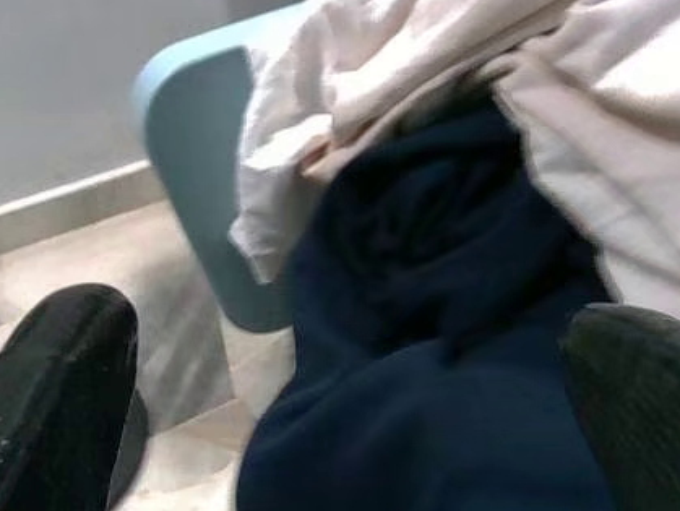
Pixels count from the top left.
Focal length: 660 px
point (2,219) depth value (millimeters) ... 1128
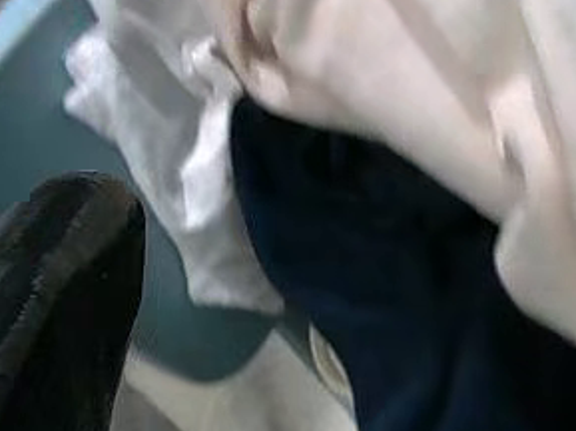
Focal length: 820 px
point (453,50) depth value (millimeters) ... 152
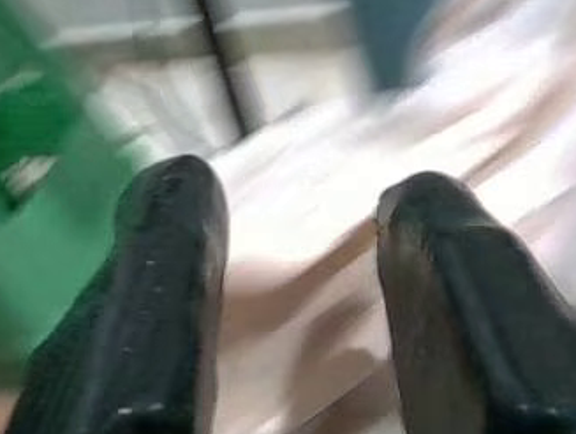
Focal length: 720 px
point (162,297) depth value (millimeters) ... 65
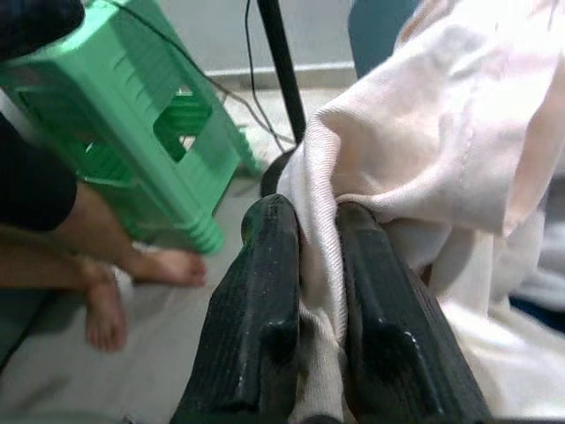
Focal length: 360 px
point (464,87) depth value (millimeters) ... 87
